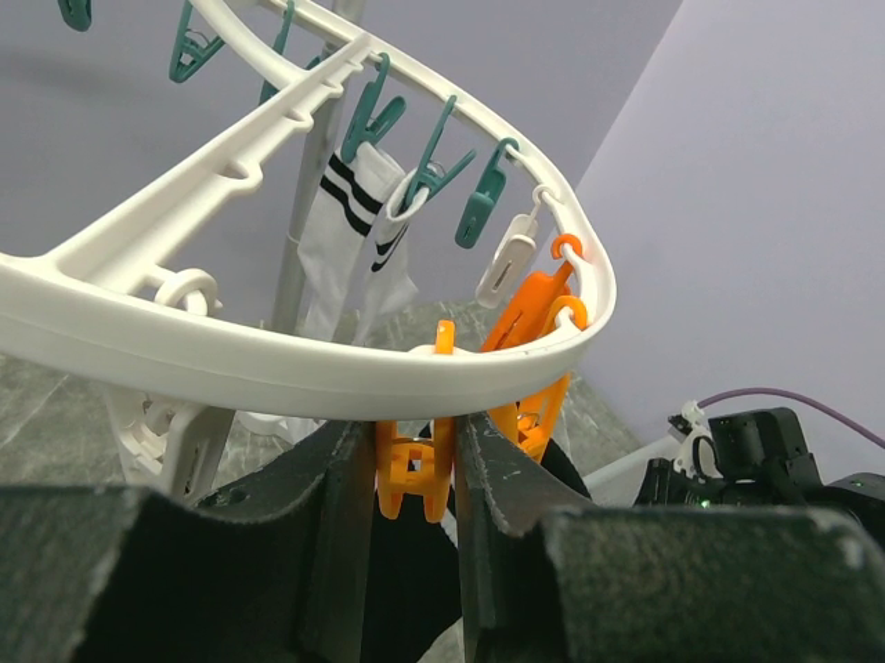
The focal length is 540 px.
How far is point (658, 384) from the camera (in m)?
0.842
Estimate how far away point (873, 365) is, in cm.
62.2
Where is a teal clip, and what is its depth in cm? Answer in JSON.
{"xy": [484, 199], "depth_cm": 30.6}
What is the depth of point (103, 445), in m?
0.530
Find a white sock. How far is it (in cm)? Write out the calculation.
Pixel: (354, 189)
Opposite edges: (306, 226), (359, 250)
Apparent size = √((359 - 306)² + (250 - 226)²) = 58 px
Actual size ≈ 4.3 cm
Depth = focal length × actual size / apparent size = 540 × 4.3 / 58 = 40.0 cm
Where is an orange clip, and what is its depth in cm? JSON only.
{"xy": [394, 449], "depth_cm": 13.4}
